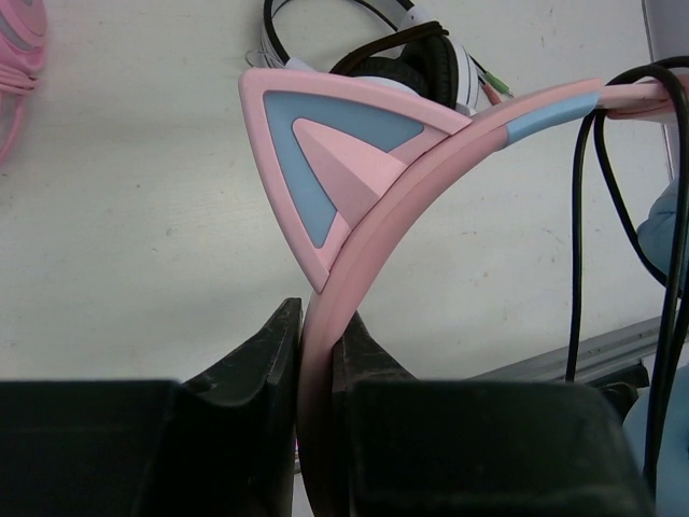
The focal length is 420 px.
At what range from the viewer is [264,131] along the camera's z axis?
96mm

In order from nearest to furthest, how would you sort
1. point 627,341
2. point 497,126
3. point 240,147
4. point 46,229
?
point 497,126, point 46,229, point 240,147, point 627,341

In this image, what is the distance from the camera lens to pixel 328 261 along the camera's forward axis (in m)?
0.10

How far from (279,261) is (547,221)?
32.7 centimetres

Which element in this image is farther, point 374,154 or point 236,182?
point 236,182

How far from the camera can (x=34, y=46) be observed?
0.975 feet

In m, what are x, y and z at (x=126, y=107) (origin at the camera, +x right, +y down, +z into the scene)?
(-0.177, -0.131, 0.352)

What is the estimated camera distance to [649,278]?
55.7 centimetres

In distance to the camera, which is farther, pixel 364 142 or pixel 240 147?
pixel 240 147

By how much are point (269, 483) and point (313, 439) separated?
0.03 m

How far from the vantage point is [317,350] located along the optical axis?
10.2cm

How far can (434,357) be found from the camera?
44.6 centimetres

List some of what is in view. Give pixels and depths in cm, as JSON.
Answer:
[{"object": "pink headband", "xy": [371, 275], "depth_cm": 10.3}, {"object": "cat ear", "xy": [323, 162], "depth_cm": 9.7}]

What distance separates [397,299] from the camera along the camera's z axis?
0.43 metres

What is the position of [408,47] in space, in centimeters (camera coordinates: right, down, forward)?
(6.4, -19.1, 37.4)

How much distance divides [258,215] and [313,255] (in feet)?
0.98

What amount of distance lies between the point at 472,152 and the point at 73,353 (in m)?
0.35

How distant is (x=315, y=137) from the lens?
0.10m
